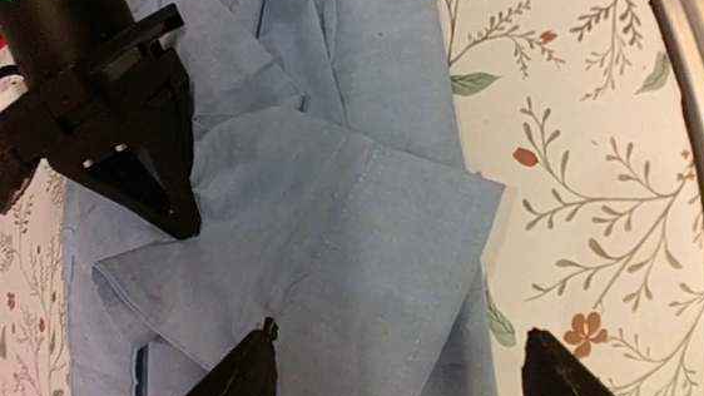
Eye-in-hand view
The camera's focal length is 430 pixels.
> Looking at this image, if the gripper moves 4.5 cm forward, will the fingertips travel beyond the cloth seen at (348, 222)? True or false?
False
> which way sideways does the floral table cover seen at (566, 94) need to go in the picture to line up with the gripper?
left
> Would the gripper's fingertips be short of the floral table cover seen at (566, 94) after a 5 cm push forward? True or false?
True
